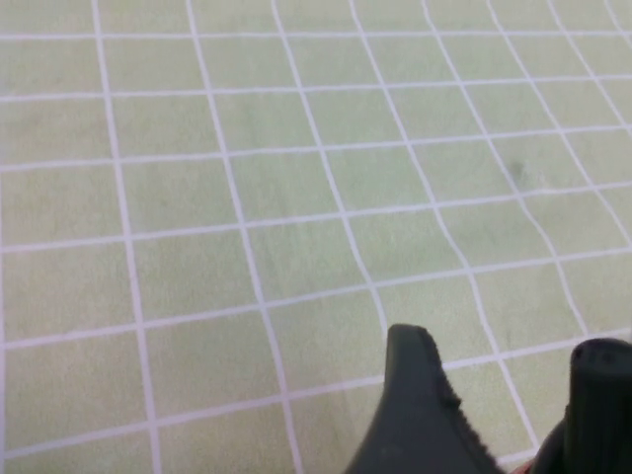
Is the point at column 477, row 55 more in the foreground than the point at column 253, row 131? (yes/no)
no

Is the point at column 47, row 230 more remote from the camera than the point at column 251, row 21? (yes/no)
no

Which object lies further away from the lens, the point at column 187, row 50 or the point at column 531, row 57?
the point at column 531, row 57

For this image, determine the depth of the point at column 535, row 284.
approximately 28.1cm

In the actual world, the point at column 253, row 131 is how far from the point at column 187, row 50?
approximately 6.3cm

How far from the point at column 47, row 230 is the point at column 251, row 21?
approximately 17.1cm

